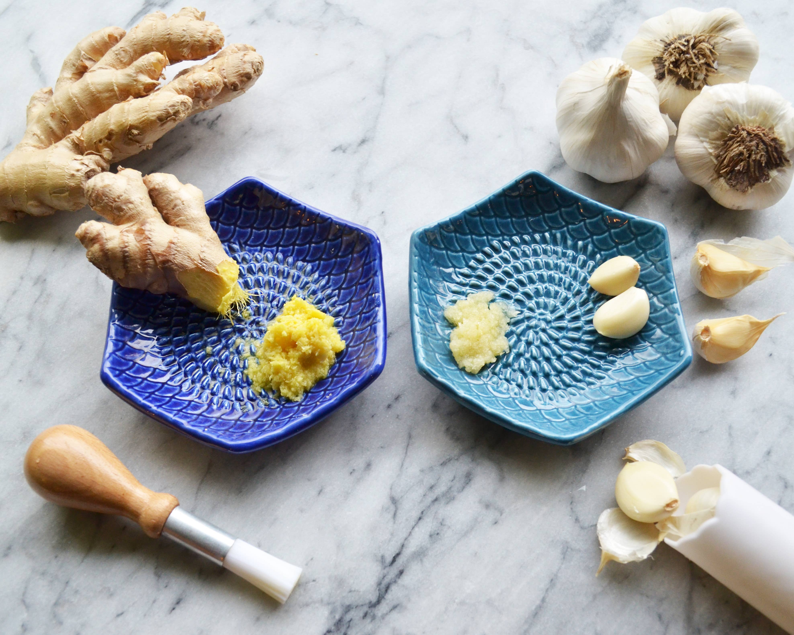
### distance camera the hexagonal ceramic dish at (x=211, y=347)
391 mm

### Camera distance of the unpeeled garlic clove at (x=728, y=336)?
386 mm

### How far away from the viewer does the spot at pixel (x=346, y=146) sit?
438 mm

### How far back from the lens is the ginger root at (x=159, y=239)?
379 mm

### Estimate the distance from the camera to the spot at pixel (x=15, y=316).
410 mm

